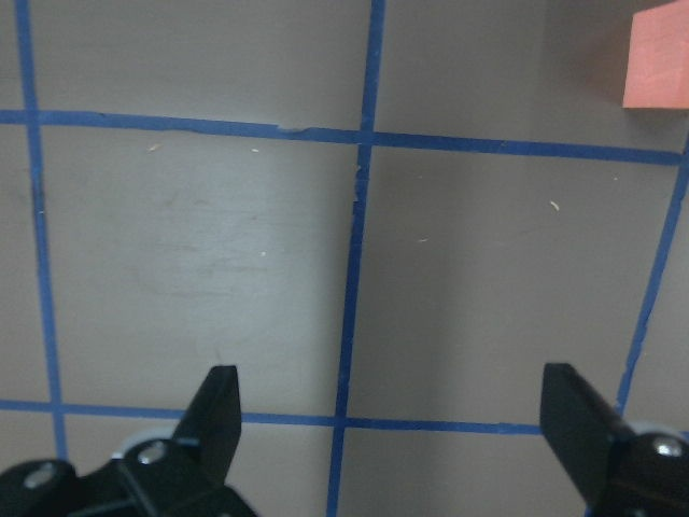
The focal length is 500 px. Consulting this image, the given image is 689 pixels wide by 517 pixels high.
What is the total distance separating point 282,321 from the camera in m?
0.402

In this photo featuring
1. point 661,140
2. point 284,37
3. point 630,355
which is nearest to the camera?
point 284,37

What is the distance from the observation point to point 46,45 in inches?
13.50

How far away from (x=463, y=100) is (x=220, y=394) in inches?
11.52

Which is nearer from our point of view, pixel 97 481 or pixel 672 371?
pixel 97 481

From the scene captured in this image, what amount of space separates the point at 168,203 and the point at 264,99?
105mm

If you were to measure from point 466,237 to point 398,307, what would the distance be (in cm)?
7.6

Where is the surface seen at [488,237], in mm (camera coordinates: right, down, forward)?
(103, -15, 383)

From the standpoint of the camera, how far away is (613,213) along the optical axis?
0.379 meters

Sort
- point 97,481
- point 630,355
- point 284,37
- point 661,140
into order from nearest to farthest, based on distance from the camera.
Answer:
point 97,481 → point 284,37 → point 661,140 → point 630,355

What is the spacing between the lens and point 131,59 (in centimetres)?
34.6

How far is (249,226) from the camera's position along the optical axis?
0.379m

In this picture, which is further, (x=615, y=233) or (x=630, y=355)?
(x=630, y=355)

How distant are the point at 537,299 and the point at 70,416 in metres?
0.399

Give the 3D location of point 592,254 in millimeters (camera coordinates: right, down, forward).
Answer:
(185, -2, 388)

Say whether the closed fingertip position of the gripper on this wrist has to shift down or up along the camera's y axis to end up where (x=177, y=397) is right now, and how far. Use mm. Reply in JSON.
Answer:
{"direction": "down", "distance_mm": 79}

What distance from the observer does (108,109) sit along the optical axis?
1.164ft

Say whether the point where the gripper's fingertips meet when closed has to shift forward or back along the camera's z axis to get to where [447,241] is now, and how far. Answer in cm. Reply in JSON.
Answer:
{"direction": "forward", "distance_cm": 22.5}

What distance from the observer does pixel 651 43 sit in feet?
1.067

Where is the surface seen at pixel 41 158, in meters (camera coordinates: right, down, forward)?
(-0.226, -0.071, 0.364)

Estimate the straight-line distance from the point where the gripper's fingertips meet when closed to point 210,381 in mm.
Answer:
56

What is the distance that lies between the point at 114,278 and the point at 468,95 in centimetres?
29.9

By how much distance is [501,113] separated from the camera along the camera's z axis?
35.7cm

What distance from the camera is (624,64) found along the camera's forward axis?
1.150 feet

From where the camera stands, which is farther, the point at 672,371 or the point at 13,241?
the point at 672,371

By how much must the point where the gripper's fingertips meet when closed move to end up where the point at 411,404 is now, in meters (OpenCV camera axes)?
(0.038, 0.086, 0.265)

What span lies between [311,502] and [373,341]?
0.168m
